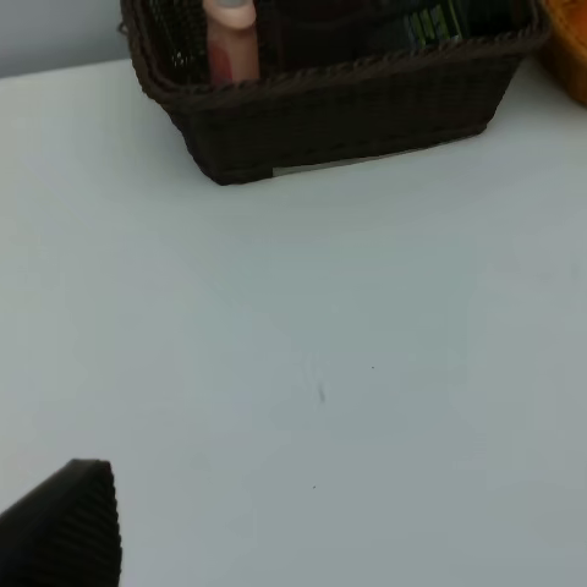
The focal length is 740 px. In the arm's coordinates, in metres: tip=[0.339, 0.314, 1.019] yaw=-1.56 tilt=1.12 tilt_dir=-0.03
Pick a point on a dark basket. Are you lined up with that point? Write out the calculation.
Dark basket: pixel (341, 115)
Spot straight below the gripper: below the image
Gap right in the image: about 0.022 m
Gap up in the image: about 0.393 m
Image right, in the arm's axes = (cos(yaw), sin(yaw)) = (cos(-1.56), sin(-1.56)) = (0.011, -1.000)
Image up, in the arm's axes = (-sin(yaw), cos(yaw)) = (1.000, 0.011)
Move = gap right * image right + gap up * image up = 0.022 * (0.011, -1.000) + 0.393 * (1.000, 0.011) = (0.393, -0.018) m
Goal = tip + move = (0.339, 0.314) + (0.393, -0.018) = (0.732, 0.296) m
Length of the move = sqrt(0.393^2 + (-0.018)^2) = 0.393 m
Lined up (within 0.02 m)? 0.393 >= 0.02, so no
